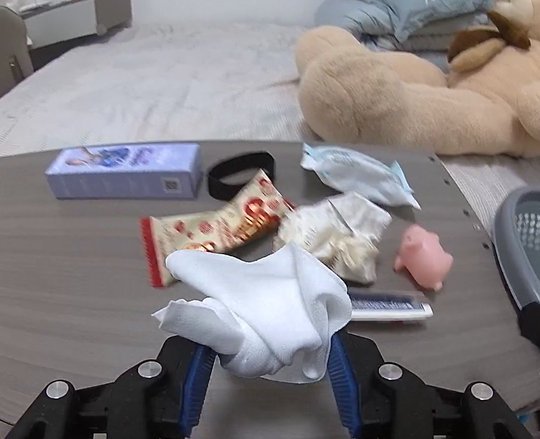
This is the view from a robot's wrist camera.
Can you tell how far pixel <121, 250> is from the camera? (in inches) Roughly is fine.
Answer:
9 in
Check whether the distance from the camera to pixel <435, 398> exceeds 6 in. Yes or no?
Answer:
no
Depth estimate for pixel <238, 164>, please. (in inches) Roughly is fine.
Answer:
12 in
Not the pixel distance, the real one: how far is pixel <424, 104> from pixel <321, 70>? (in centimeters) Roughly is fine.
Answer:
21 cm
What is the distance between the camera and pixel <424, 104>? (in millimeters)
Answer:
487 mm
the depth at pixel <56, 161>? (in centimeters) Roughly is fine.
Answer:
26 cm
